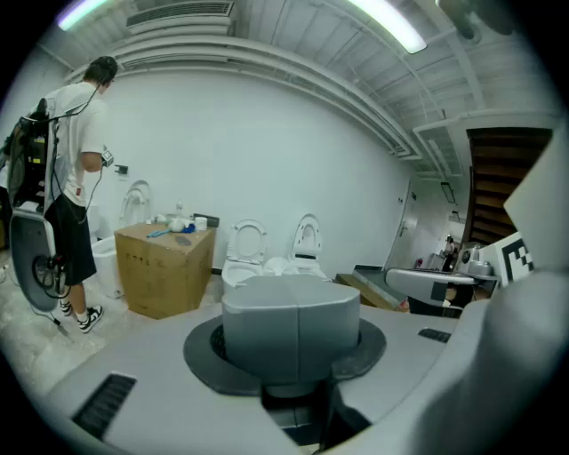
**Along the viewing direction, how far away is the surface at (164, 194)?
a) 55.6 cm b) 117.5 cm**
b) 117.5 cm

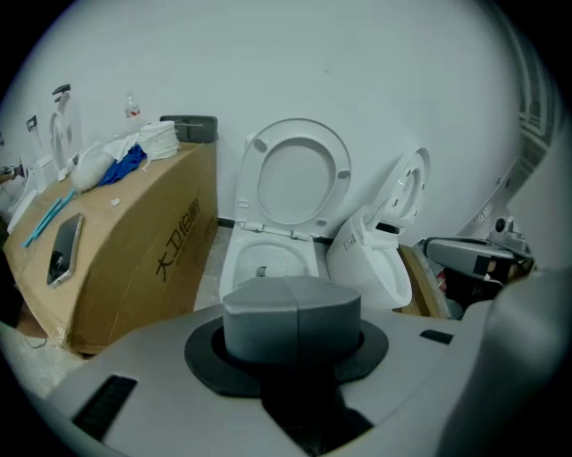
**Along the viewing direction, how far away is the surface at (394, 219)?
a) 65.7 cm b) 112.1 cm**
a) 65.7 cm

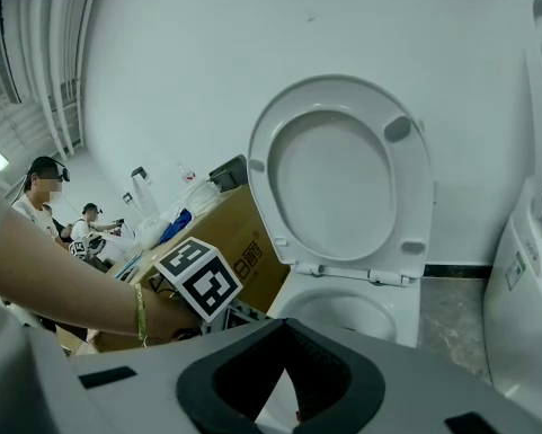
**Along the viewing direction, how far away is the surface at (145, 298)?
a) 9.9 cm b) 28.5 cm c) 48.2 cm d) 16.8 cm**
d) 16.8 cm

